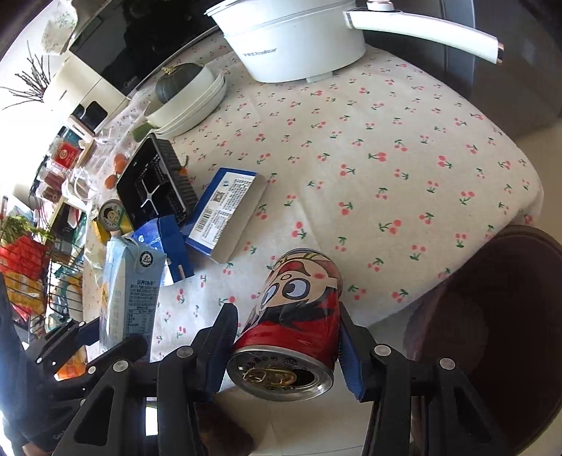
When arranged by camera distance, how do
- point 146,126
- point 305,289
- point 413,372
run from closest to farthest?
point 413,372 → point 305,289 → point 146,126

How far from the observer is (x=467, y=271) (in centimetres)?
14.7

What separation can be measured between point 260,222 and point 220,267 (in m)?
0.058

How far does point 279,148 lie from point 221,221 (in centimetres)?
11.1

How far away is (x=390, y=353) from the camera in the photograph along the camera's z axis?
0.070 metres

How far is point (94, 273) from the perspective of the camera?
28.6 centimetres

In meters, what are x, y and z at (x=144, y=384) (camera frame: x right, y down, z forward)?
(-0.048, 0.052, 0.054)

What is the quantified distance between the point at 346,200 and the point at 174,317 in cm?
21.8

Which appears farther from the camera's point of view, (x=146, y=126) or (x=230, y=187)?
(x=146, y=126)

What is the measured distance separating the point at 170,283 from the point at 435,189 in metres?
0.261

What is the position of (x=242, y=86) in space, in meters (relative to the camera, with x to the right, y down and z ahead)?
(-0.074, -0.273, 0.372)

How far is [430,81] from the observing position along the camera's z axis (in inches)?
8.45

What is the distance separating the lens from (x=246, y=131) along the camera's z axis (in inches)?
11.55

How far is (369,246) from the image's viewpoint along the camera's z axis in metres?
0.163

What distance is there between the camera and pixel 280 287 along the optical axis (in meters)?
0.109

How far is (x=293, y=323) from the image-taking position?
8.4 cm

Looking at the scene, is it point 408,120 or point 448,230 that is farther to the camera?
point 408,120

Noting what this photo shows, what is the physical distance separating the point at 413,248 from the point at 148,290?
0.628 feet

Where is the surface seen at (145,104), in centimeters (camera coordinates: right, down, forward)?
(-35.2, -33.3, 45.5)

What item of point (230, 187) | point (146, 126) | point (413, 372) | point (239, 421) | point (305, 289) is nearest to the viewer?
point (413, 372)

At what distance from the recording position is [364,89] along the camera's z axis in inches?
9.74

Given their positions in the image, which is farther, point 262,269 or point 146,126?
point 146,126

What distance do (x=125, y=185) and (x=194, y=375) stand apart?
0.284 m
